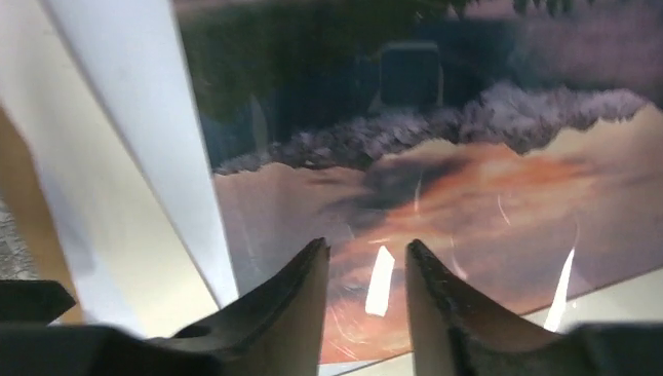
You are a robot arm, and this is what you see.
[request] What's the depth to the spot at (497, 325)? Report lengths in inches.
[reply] 2.9in
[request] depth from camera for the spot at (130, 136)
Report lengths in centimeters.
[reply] 18.1cm
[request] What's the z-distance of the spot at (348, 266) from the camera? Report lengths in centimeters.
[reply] 18.4cm
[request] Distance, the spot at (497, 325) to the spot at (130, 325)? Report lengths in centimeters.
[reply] 18.1cm
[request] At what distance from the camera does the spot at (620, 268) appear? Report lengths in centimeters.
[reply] 16.8cm
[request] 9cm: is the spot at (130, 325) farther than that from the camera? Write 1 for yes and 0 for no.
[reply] 1
